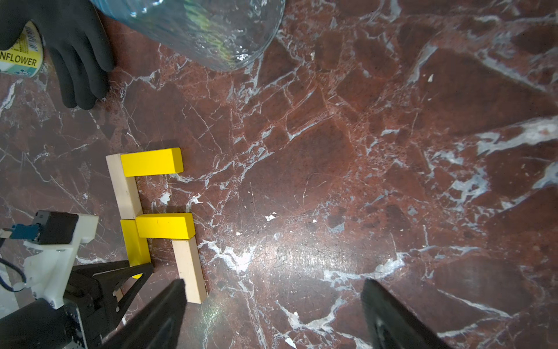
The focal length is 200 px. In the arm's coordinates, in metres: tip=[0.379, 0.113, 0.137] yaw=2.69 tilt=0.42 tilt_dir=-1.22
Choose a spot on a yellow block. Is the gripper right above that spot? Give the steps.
Yellow block: at (161, 161)
Going straight down, the gripper lands at: (311, 203)
Offset right in the picture ≈ -0.189 m
Offset up in the picture ≈ 0.039 m
Picture right, in the arm's axes = (cos(yaw), sin(yaw)) = (cos(2.69), sin(2.69)) = (-0.900, 0.436)
Picture up, in the arm's axes = (-sin(yaw), cos(yaw)) = (-0.436, -0.900)
Move = offset right * picture right + offset up * picture up = -0.189 * (-0.900, 0.436) + 0.039 * (-0.436, -0.900) = (0.153, -0.118) m
Target = tip + move = (0.379, 0.113) + (0.153, -0.118) = (0.532, -0.005) m
Distance to move = sqrt(0.153^2 + (-0.118)^2) = 0.193 m
Lined up (within 0.02 m)? 0.193 >= 0.02, so no
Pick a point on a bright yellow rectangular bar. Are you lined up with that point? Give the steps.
Bright yellow rectangular bar: at (136, 244)
Going straight down, the gripper lands at: (311, 203)
Offset right in the picture ≈ -0.253 m
Offset up in the picture ≈ -0.079 m
Picture right, in the arm's axes = (cos(yaw), sin(yaw)) = (cos(2.69), sin(2.69)) = (-0.900, 0.436)
Picture up, in the arm's axes = (-sin(yaw), cos(yaw)) = (-0.436, -0.900)
Move = offset right * picture right + offset up * picture up = -0.253 * (-0.900, 0.436) + (-0.079) * (-0.436, -0.900) = (0.262, -0.039) m
Target = tip + move = (0.379, 0.113) + (0.262, -0.039) = (0.641, 0.074) m
Distance to move = sqrt(0.262^2 + (-0.039)^2) = 0.265 m
Lined up (within 0.02 m)? 0.265 >= 0.02, so no
